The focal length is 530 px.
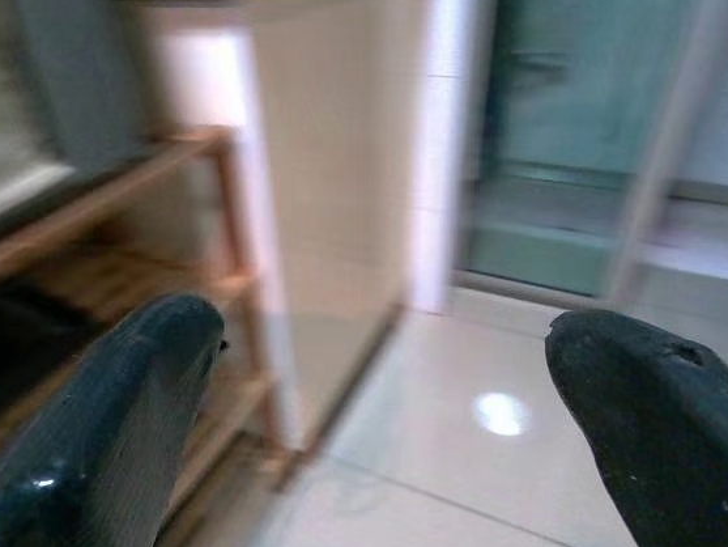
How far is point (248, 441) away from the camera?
857 millimetres

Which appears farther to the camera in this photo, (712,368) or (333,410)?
(333,410)

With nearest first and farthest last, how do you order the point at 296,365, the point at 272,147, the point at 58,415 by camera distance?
the point at 58,415 → the point at 272,147 → the point at 296,365

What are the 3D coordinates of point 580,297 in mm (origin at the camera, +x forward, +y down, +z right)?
(1281, 58, 515)

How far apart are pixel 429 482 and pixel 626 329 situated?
916mm

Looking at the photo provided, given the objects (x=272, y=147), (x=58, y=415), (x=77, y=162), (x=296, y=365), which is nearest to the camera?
(x=58, y=415)

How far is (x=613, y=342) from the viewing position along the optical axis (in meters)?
0.082

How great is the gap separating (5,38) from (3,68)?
2.2 cm

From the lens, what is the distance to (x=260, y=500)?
88.7cm

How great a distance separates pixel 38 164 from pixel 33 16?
11.4 cm

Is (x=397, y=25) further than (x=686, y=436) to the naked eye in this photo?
Yes

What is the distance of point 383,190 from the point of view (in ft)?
3.210

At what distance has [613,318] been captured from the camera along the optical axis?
0.290 feet

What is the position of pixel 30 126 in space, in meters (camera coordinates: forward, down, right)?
(0.419, -0.120, -0.271)

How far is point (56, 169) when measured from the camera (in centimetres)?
44.5

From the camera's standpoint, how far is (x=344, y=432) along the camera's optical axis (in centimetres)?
102.0

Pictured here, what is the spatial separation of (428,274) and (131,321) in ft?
3.849

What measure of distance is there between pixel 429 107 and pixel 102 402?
3.418 feet

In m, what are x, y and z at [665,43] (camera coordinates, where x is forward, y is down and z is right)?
(0.982, -0.416, 0.546)

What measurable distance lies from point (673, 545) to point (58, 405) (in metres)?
0.082

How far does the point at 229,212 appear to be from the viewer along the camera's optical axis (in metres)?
0.657

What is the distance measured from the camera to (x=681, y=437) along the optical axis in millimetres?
69

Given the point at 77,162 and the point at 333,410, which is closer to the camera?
the point at 77,162
